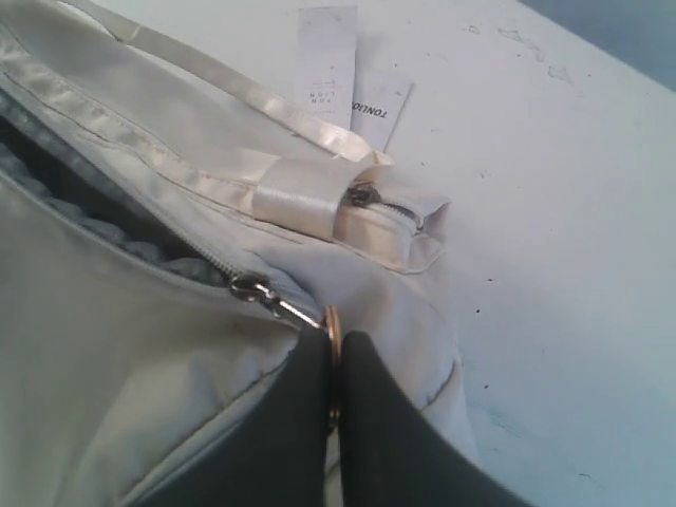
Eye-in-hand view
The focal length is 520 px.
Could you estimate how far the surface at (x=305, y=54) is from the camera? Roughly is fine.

17 inches

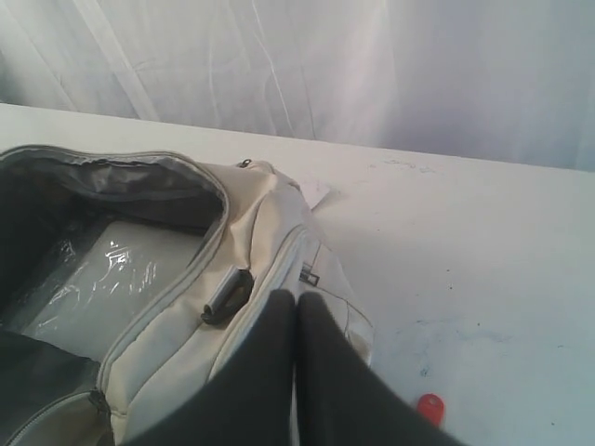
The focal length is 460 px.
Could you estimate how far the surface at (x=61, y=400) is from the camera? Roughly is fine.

12 inches

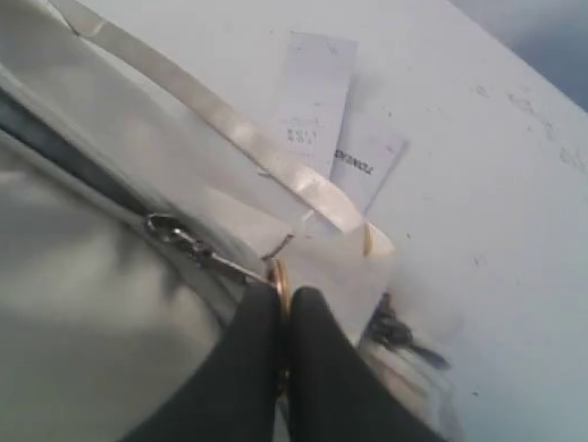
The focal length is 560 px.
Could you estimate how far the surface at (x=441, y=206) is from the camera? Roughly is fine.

14 inches

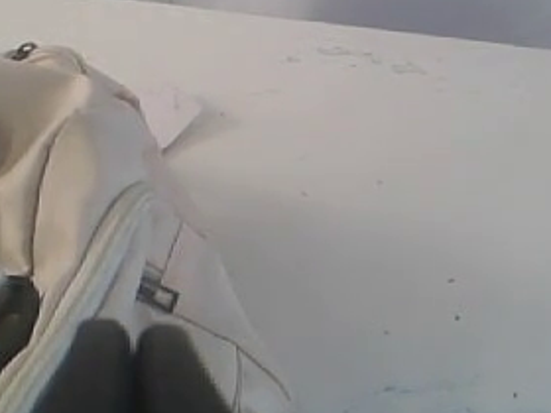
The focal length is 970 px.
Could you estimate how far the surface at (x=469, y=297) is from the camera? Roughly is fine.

21 inches

